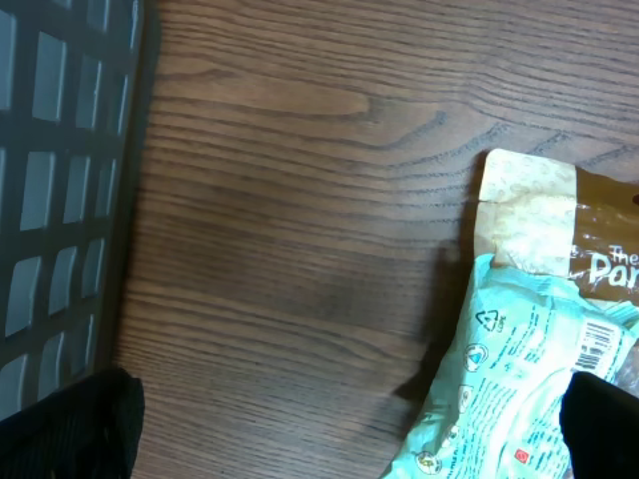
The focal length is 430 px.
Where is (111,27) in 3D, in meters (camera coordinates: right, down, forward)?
(-0.080, -0.082, 0.171)

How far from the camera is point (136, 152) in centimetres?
23.8

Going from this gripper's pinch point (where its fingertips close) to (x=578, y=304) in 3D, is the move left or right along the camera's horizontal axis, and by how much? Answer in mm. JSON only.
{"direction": "right", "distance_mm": 109}

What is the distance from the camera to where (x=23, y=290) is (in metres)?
0.15

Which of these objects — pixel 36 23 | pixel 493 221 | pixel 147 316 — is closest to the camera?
pixel 36 23

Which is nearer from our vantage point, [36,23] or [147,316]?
[36,23]

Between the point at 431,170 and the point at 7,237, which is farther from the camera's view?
the point at 431,170

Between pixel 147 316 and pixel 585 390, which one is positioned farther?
pixel 147 316

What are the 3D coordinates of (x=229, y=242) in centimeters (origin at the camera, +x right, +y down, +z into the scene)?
(-4.9, 0.2, 24.2)

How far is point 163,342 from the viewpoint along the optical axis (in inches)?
10.01

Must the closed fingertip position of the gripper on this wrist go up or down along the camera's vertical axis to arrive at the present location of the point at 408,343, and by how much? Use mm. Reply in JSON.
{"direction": "down", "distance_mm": 24}

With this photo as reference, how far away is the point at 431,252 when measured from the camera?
9.01 inches

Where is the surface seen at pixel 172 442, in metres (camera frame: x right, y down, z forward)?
(-0.087, 0.121, 0.261)

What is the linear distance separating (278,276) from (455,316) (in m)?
0.10

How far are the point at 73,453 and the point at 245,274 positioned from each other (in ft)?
0.53

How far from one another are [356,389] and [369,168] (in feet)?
0.40

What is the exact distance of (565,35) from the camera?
0.21 m

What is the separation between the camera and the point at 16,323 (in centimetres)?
15.1

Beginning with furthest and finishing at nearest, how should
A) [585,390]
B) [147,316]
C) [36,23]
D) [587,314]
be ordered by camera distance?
[147,316]
[587,314]
[36,23]
[585,390]

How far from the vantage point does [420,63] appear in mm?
219

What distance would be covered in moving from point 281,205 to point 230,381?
0.11 metres

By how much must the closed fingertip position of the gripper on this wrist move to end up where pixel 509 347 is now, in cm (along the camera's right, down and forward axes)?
(7.6, 1.2, 8.2)

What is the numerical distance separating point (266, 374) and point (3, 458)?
188 millimetres

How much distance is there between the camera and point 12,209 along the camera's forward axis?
5.41 inches

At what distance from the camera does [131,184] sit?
0.24 m

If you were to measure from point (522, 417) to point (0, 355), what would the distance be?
0.675ft

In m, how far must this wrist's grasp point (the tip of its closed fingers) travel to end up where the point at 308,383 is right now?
0.16
